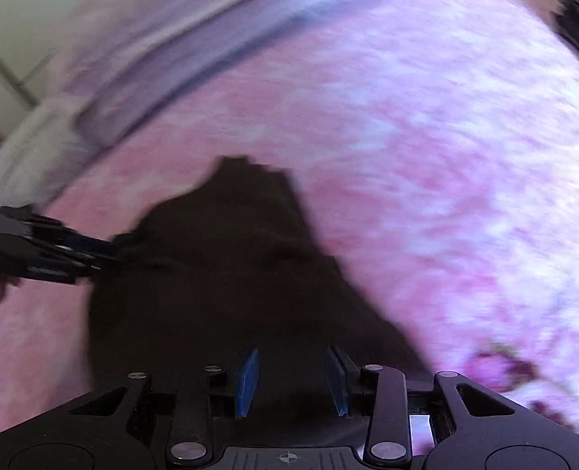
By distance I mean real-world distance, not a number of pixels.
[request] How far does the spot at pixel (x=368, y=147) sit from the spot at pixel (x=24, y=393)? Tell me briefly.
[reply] Straight line: 554 millimeters.
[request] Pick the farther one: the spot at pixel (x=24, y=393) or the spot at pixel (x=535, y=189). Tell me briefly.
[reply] The spot at pixel (x=24, y=393) sits farther back.
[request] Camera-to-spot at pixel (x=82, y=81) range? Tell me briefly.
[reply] It's 505 millimeters away.
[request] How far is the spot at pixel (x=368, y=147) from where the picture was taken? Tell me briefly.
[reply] Depth: 353 millimeters.
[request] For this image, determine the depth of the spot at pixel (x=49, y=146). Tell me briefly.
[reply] Roughly 561 millimeters from the viewpoint.
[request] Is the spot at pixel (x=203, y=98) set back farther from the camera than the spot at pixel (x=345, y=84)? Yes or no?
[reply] Yes
